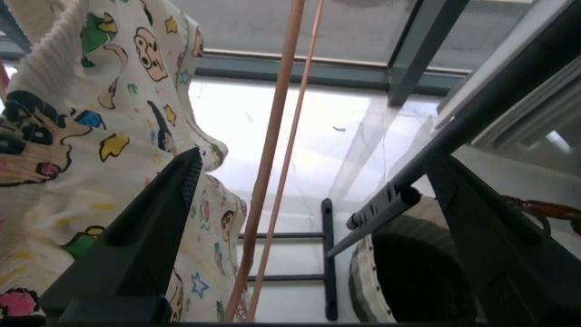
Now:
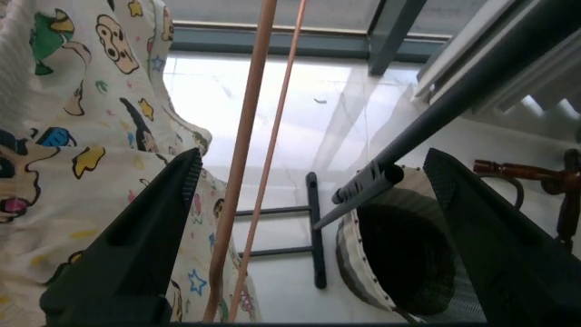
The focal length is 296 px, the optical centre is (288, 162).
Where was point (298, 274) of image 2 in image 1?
[309, 304]
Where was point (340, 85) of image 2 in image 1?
[360, 115]
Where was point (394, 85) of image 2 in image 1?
[413, 117]
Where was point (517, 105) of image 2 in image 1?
[542, 141]
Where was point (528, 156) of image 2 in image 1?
[556, 195]
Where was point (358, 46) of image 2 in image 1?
[378, 78]
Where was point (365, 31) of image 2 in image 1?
[385, 64]
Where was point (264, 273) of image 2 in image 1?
[276, 300]
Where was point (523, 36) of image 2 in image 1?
[534, 55]
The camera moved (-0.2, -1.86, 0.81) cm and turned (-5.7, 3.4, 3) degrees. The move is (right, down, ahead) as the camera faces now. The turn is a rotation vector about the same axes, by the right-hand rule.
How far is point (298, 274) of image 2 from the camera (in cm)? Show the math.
Same point in image 1: (309, 304)
Lens distortion: small
Without the rotation = (309, 304) rotated by (5.7, -3.4, -3) degrees = (297, 268)
Disparity in y = 268 - 274 = -6 px, too small to triangulate
Depth ≈ 102.2 cm
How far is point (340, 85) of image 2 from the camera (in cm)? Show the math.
Same point in image 1: (360, 115)
Lens distortion: small
Without the rotation = (360, 115) rotated by (5.7, -3.4, -3) degrees = (340, 82)
Disparity in y = 82 - 85 = -3 px, too small to triangulate
Depth ≈ 118.1 cm
